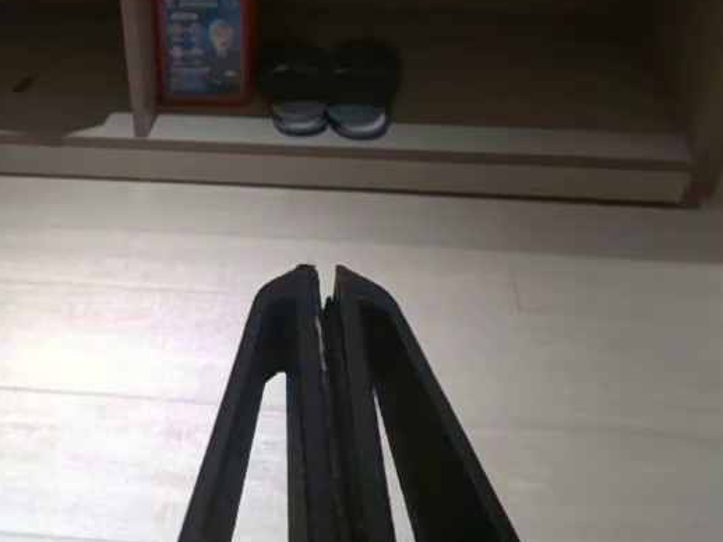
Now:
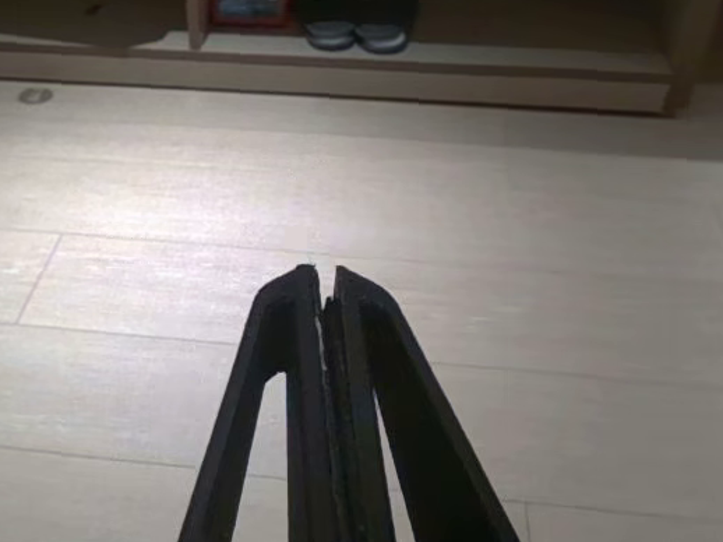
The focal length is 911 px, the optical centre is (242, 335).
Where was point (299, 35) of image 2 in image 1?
[263, 116]
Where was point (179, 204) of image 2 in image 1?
[123, 341]
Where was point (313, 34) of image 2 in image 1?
[279, 116]
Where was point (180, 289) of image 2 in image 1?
[122, 468]
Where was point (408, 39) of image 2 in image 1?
[388, 121]
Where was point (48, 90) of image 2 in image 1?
out of view
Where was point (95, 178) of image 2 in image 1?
[23, 306]
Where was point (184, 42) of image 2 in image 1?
[129, 127]
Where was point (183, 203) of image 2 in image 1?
[128, 339]
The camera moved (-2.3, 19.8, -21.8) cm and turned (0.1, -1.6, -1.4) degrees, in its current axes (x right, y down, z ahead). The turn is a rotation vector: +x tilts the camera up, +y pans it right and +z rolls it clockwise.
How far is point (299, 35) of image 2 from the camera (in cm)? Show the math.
Same point in image 1: (263, 116)
Lens distortion: small
Without the rotation = (263, 116) rotated by (-0.1, 1.6, 1.4) degrees = (294, 118)
Parallax in y = 118 − 35 = 83 px
Pixels from centre = 118 − 335 = -217 px
Depth = (focal length × move down − pixels from centre × move ahead) / parallax = (911 × 19.8 − (-217) × (-21.8)) / 83 = (18037.8 − 4730.6) / 83 = 13307.2 / 83 = 160.3 cm
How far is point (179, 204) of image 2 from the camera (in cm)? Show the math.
Same point in image 1: (123, 341)
Lens distortion: small
Without the rotation = (123, 341) rotated by (-0.1, 1.6, 1.4) degrees = (149, 340)
Parallax in y = 340 − 204 = 136 px
Pixels from centre = 340 − 335 = 5 px
Depth = (focal length × move down − pixels from centre × move ahead) / parallax = (911 × 19.8 − 5 × (-21.8)) / 136 = (18037.8 − (-109)) / 136 = 18146.8 / 136 = 133.4 cm
